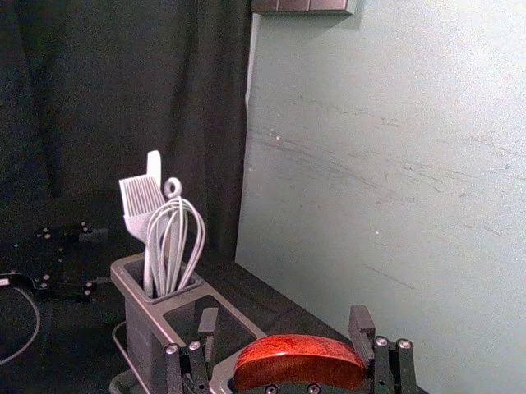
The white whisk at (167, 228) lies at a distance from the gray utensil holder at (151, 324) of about 7.4 centimetres.
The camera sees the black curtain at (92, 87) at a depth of 71.6 centimetres.
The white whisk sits 24.5 centimetres from the camera.
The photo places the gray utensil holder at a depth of 24.4 centimetres.
